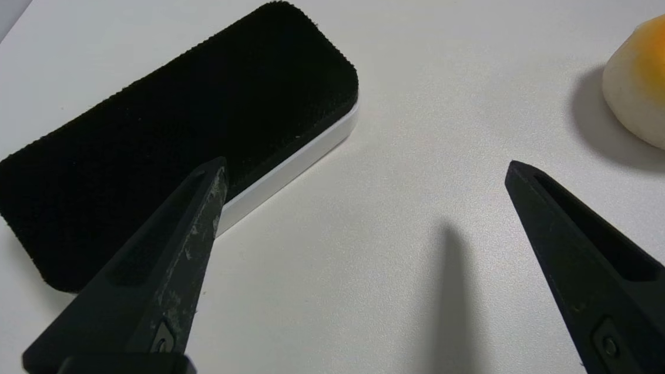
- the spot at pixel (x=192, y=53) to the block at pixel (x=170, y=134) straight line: 3 centimeters
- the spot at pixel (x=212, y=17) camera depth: 19 centimeters
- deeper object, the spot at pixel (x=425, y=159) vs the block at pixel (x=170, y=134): the spot at pixel (x=425, y=159)
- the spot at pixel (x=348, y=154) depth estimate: 16 centimeters
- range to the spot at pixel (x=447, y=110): 17 centimeters
